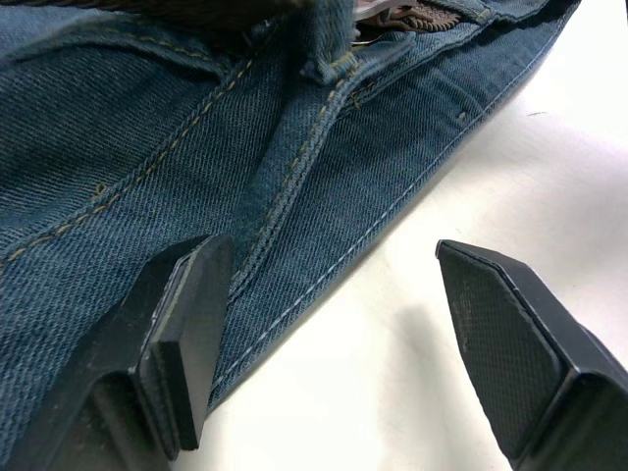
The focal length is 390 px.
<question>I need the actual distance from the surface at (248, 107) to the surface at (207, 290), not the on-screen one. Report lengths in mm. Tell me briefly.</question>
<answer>Just about 60 millimeters.</answer>
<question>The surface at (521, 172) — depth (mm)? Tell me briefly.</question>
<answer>Looks like 175 millimeters.</answer>
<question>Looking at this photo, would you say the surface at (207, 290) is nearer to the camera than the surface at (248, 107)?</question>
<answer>Yes</answer>
